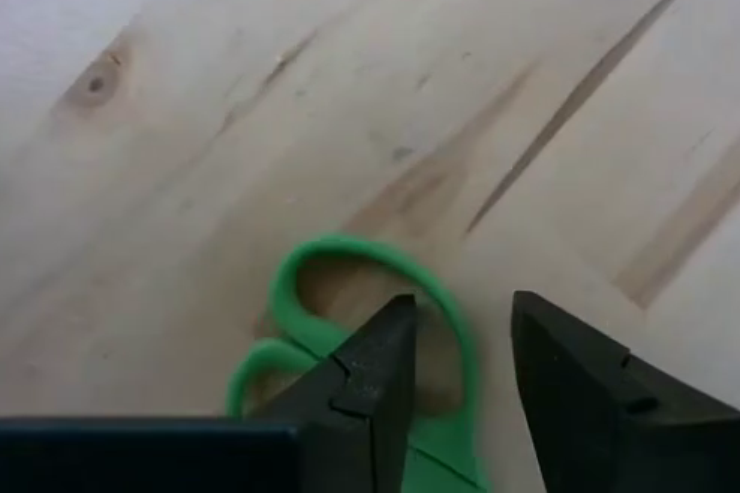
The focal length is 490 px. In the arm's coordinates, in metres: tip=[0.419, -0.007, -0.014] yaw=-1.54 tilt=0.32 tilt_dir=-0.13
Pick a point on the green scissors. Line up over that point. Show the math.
Green scissors: pixel (444, 471)
Going straight down, the gripper lands at: (464, 311)
Error right in the picture ≈ -0.004 m
Error up in the picture ≈ -0.037 m
Picture right, in the arm's axes = (cos(yaw), sin(yaw)) = (cos(-1.54), sin(-1.54)) = (0.031, -1.000)
Picture up, in the arm's axes = (-sin(yaw), cos(yaw)) = (1.000, 0.031)
Move = error right × picture right + error up × picture up = -0.004 × (0.031, -1.000) + (-0.037) × (1.000, 0.031) = (-0.037, 0.003) m
Goal = tip + move = (0.419, -0.007) + (-0.037, 0.003) = (0.382, -0.004) m
Length of the move = √((-0.037)² + 0.003²) = 0.037 m
Lined up to begin with (within 0.02 m)? 0.037 ≥ 0.02, so no
